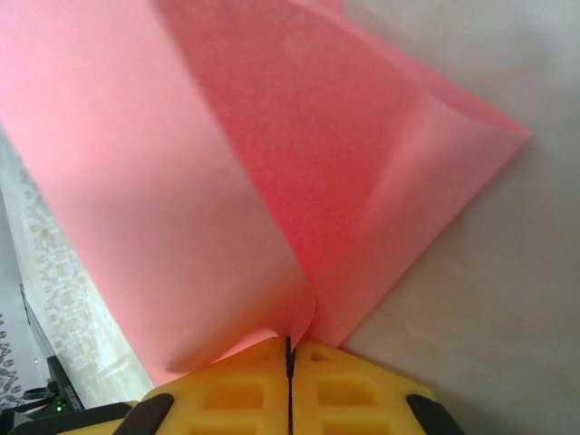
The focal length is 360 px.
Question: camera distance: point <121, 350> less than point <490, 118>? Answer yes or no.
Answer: No.

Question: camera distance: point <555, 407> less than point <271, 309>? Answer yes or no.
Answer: Yes.

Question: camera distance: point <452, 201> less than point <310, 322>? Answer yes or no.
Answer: Yes.

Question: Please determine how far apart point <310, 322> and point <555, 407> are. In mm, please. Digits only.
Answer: 50

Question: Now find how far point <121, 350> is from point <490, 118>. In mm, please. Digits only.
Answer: 244

